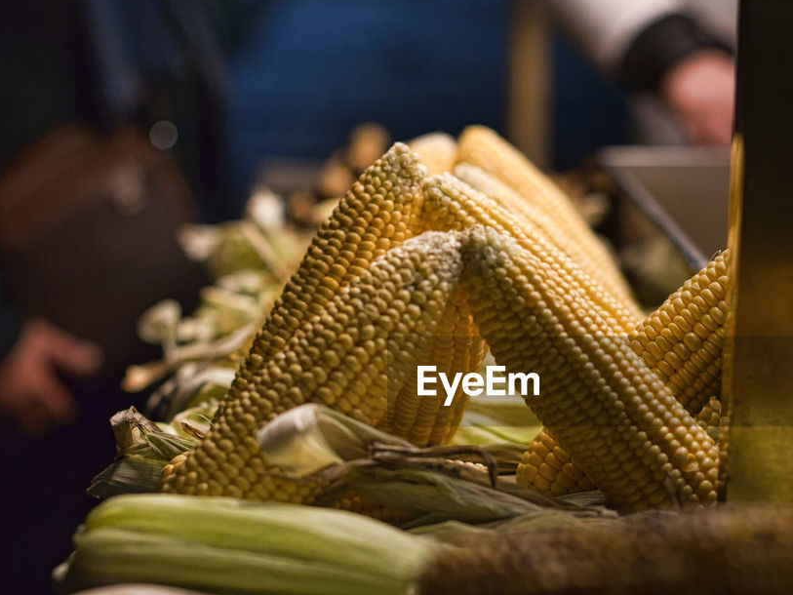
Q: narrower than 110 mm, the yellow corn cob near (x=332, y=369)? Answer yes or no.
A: yes
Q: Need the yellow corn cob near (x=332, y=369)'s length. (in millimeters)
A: 169 mm
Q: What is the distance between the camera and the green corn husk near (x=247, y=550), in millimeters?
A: 650 mm
